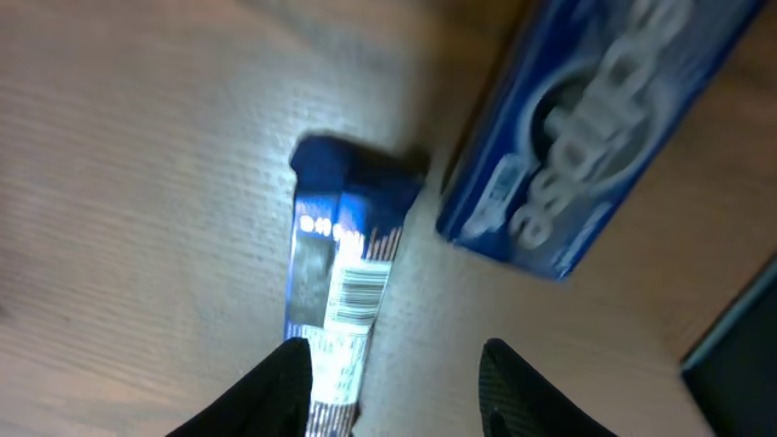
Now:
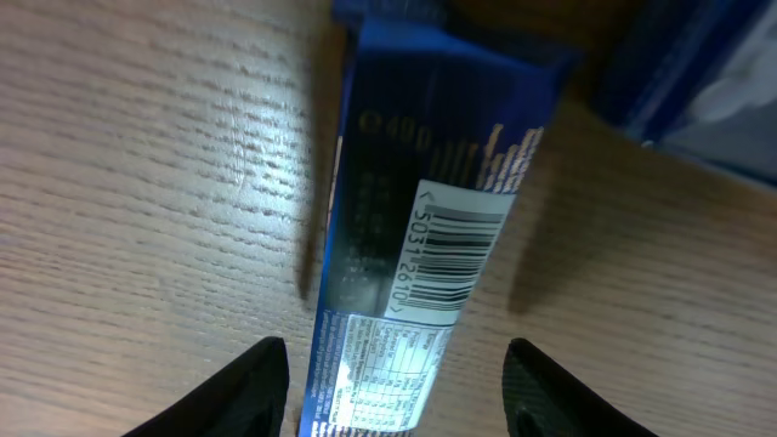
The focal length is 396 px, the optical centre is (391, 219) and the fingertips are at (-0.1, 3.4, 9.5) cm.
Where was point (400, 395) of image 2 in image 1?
[339, 378]
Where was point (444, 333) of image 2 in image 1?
[361, 339]
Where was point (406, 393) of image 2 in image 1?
[343, 378]
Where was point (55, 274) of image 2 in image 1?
[124, 290]
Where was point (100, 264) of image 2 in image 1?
[154, 285]
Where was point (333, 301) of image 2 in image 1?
[292, 318]
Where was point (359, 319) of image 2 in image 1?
[309, 328]
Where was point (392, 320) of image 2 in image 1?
[329, 330]
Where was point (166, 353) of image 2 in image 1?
[194, 346]
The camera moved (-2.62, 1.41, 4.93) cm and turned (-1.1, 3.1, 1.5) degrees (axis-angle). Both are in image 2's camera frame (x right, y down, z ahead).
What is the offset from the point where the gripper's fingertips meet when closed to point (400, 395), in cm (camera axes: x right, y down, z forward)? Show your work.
Same point in image 1: (339, 378)
Lens distortion: small
Corrected for the turn = (339, 378) rotated by (1.1, -3.1, -1.5) degrees = (322, 372)
Disparity in x = 322 − 400 = -78 px
Pixels from centre = 322 − 391 = -69 px
Depth = (focal length × move right − pixels from centre × move ahead) ÷ disparity = (396 × (-2.62) − (-69) × 4.93) ÷ (-78) = (-1037.52 − (-340.17)) ÷ (-78) = -697.35 ÷ (-78) = 8.9 cm
Right of the camera = (x − centre x) × depth ÷ focal length = (400 − 391) × 8.9 ÷ 396 = 0.2 cm
Down from the camera = (y − centre y) × depth ÷ focal length = (395 − 219) × 8.9 ÷ 396 = 4.0 cm
From the fingertips = (right, down, depth) − fingertips = (0.2, 4.0, 8.9) − (-0.1, 3.4, 9.5) = (0.3, 0.6, -0.6) cm
Would the fingertips close on that exact spot? yes
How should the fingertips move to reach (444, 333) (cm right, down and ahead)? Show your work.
Same point in image 1: (361, 339)
Lens distortion: small
Corrected for the turn = (361, 339) rotated by (1.1, -3.1, -1.5) degrees = (343, 332)
Disparity in x = 343 − 444 = -101 px
Pixels from centre = 343 − 391 = -48 px
Depth = (focal length × move right − pixels from centre × move ahead) ÷ disparity = (396 × (-2.62) − (-48) × 4.93) ÷ (-101) = (-1037.52 − (-236.64)) ÷ (-101) = -800.88 ÷ (-101) = 7.9 cm
Right of the camera = (x − centre x) × depth ÷ focal length = (444 − 391) × 7.9 ÷ 396 = 1.1 cm
Down from the camera = (y − centre y) × depth ÷ focal length = (333 − 219) × 7.9 ÷ 396 = 2.3 cm
From the fingertips = (right, down, depth) − fingertips = (1.1, 2.3, 7.9) − (-0.1, 3.4, 9.5) = (1.2, -1.1, -1.6) cm
Would the fingertips close on that exact spot? maybe
